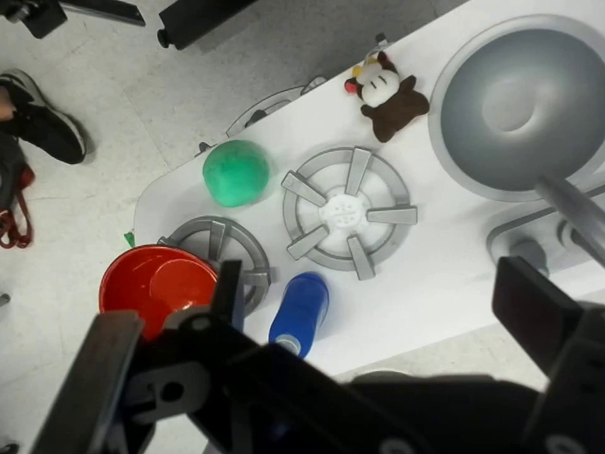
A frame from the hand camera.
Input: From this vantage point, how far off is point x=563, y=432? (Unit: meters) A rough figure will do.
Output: About 0.07m.
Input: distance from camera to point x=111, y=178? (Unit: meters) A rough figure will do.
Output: About 1.05m.
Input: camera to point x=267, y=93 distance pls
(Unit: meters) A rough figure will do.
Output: About 0.93m.
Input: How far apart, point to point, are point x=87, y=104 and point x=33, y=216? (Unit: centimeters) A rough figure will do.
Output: About 34cm.
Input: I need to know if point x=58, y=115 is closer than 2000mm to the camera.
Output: Yes.
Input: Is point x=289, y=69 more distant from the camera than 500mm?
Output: Yes.
